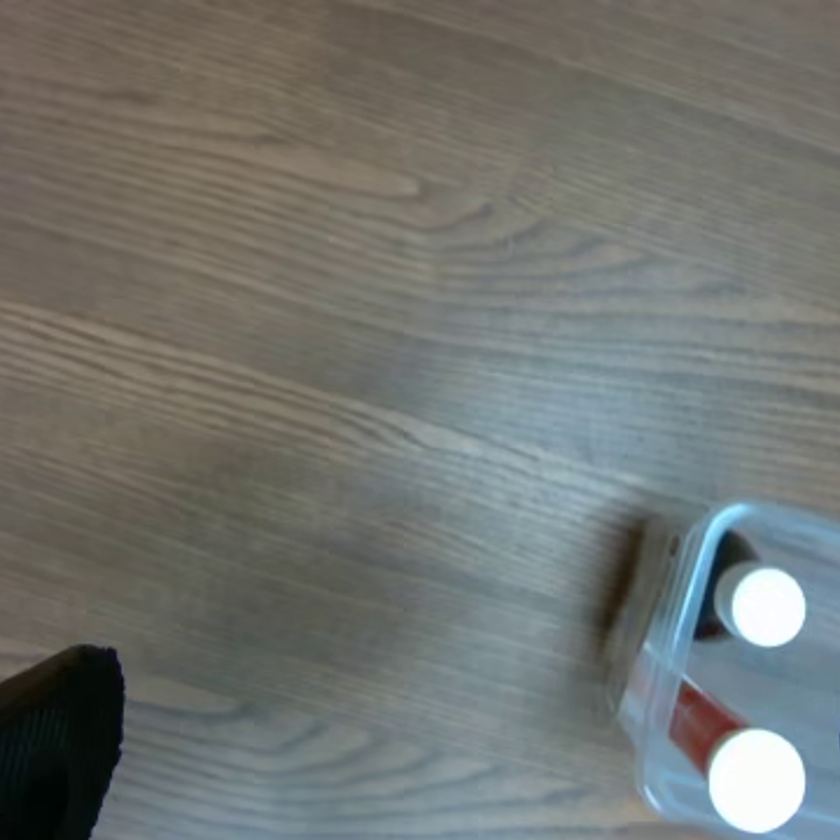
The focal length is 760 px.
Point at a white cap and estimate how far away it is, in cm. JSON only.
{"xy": [754, 771], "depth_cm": 26.3}
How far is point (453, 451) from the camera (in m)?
0.40
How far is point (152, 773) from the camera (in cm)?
37.3
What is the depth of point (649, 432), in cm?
41.0
